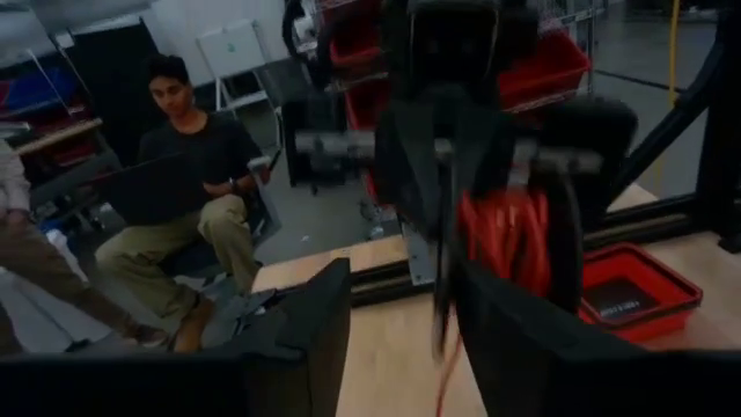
- left or right from the gripper to the coil at (503, 236): right
- vertical error from the tool axis to the coil at (503, 236), wrist view (centimetres): up: 0.4
